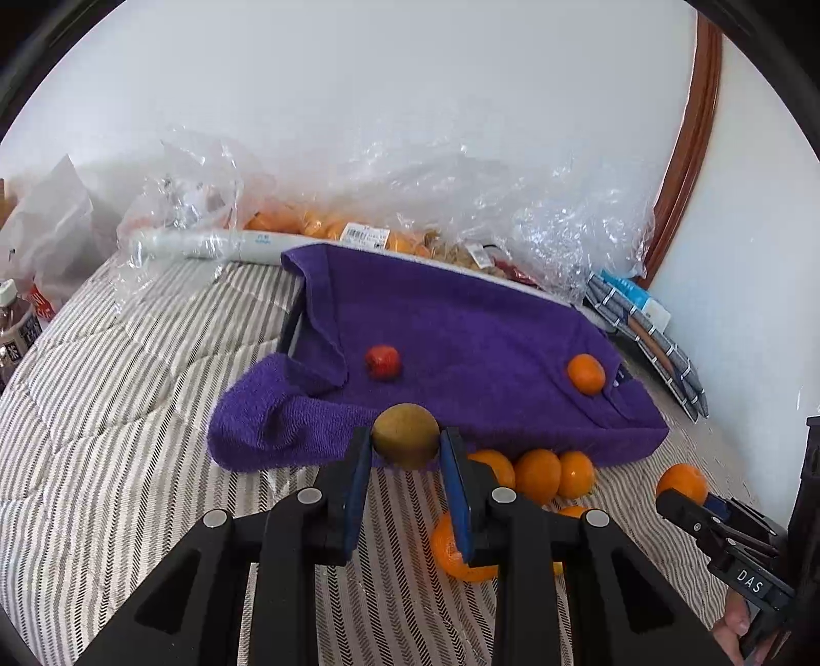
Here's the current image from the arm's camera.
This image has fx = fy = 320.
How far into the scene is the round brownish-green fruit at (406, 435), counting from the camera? I'd say 112 mm.
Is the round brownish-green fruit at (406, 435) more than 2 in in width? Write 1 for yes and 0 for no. 0
